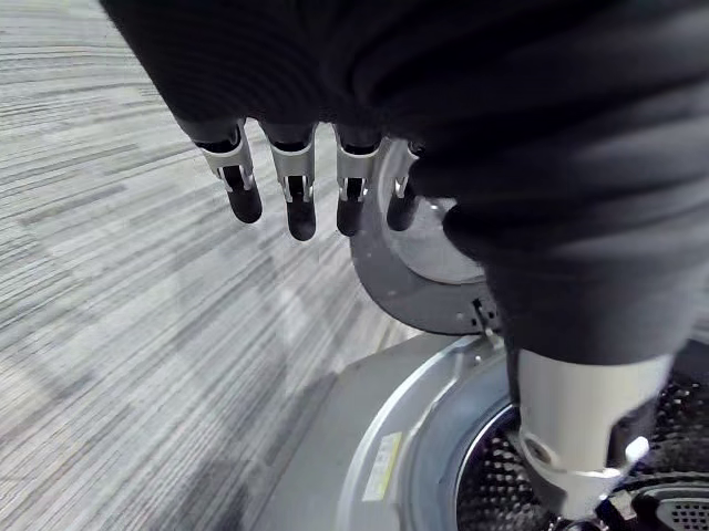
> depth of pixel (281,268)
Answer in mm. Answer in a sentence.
Looking through the camera, pixel (281,268) is about 793 millimeters away.
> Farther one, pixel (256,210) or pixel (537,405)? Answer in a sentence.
In this photo, of pixel (256,210) and pixel (537,405), the more distant one is pixel (256,210).
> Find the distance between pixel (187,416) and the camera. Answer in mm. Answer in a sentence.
The estimated depth of pixel (187,416) from the camera is 515 millimeters.
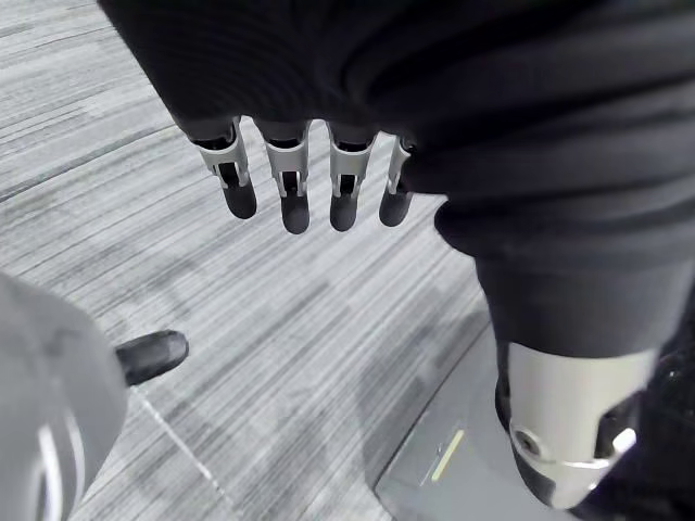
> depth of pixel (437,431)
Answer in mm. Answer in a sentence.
Looking through the camera, pixel (437,431) is about 610 millimeters away.
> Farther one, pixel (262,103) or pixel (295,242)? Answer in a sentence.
In this photo, of pixel (262,103) and pixel (295,242), the more distant one is pixel (295,242).
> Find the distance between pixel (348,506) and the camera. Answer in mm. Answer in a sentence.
The estimated depth of pixel (348,506) from the camera is 581 millimeters.
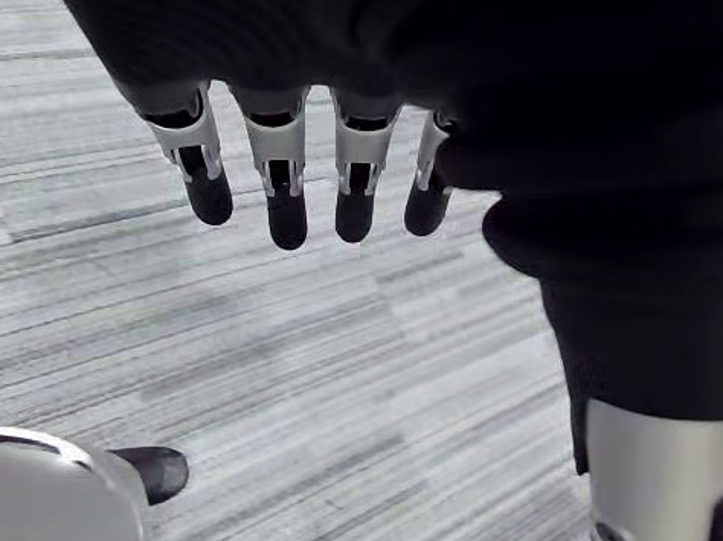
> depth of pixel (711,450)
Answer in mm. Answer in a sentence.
Looking through the camera, pixel (711,450) is about 74 millimeters away.
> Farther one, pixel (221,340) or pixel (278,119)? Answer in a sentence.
In this photo, of pixel (221,340) and pixel (278,119), the more distant one is pixel (221,340).
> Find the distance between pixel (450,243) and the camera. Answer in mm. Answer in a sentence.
The estimated depth of pixel (450,243) from the camera is 817 millimeters.
